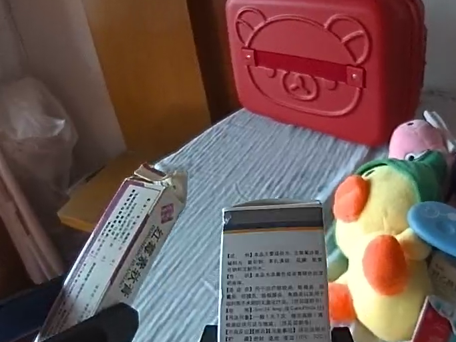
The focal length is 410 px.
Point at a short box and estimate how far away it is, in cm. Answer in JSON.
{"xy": [274, 303], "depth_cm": 10.4}
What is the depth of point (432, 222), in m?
0.315
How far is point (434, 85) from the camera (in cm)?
75.0
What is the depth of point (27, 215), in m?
1.189
